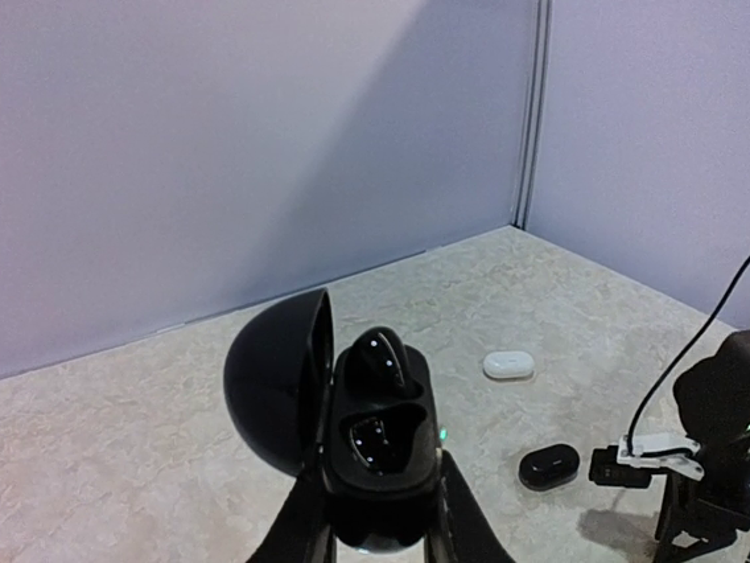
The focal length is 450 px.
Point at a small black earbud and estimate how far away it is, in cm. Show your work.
Position in the image: (376, 370)
Edges: (345, 362), (408, 362)
Size in the image = 408 - 345 = 63 px
Physical size: about 1.2 cm
Depth = focal length * physical size / size in the image = 450 * 1.2 / 63 = 8.6 cm
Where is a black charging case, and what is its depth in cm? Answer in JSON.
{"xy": [549, 467], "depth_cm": 37.9}
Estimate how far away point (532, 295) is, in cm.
72.5
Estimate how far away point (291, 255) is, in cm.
70.9
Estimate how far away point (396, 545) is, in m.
0.063
